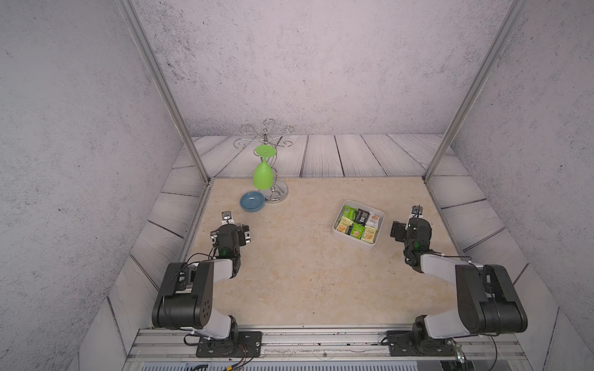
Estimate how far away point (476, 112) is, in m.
0.922
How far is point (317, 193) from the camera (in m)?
1.176
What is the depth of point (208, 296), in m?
0.481
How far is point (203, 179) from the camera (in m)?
1.248
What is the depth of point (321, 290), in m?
0.863
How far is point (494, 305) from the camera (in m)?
0.447
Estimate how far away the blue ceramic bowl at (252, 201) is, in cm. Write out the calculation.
Edges: (239, 201), (264, 201)
True size ≈ 12.4 cm
Size in pixels = 264 - 239 = 25 px
Focal length ≈ 230 px
Distance from the camera = focal length × true size / size in pixels = 230 × 12.4 / 25 = 114.1 cm
